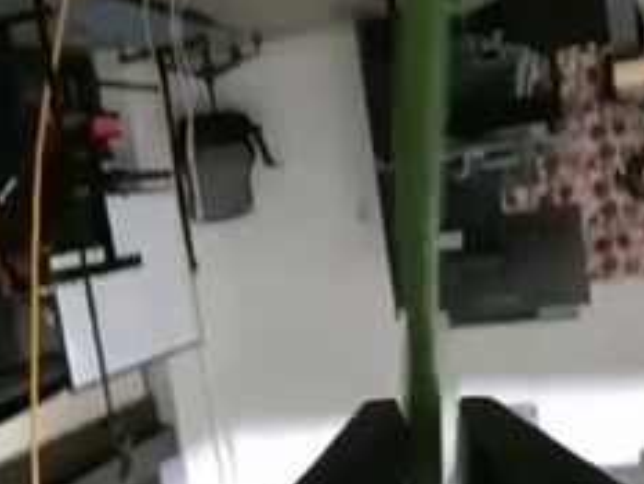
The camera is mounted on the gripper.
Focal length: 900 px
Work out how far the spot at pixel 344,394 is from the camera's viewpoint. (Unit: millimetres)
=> The spot at pixel 344,394 is at a depth of 5025 millimetres.
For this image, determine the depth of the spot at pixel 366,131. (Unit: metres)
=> The spot at pixel 366,131 is at a depth of 5.037 metres.
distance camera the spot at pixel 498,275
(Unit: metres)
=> The depth of the spot at pixel 498,275 is 2.732 metres.
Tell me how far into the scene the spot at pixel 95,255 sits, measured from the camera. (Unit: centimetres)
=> Seen from the camera, the spot at pixel 95,255 lies at a depth of 222.7 centimetres.
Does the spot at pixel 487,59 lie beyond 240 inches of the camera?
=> no
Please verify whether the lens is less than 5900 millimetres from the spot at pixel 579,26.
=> yes
